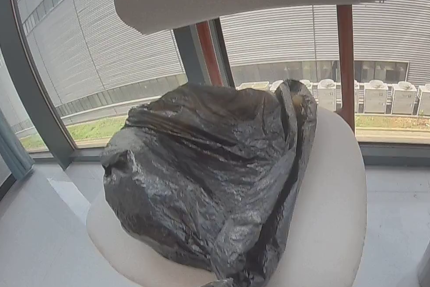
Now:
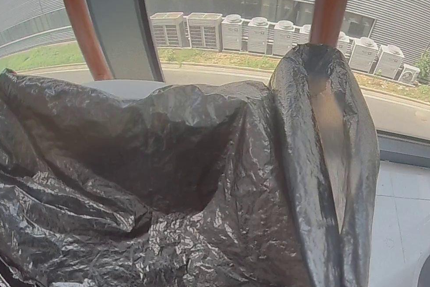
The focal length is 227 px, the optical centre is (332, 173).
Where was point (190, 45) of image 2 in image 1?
hidden
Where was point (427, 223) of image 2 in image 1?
out of view
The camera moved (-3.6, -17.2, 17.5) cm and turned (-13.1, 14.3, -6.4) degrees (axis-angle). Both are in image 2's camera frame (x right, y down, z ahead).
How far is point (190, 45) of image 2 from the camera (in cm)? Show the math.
Match in image 1: hidden, so can't triangulate
Depth: about 49.9 cm
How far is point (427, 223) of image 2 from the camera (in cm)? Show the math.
Match in image 1: out of view, so can't triangulate
Depth: about 69.4 cm
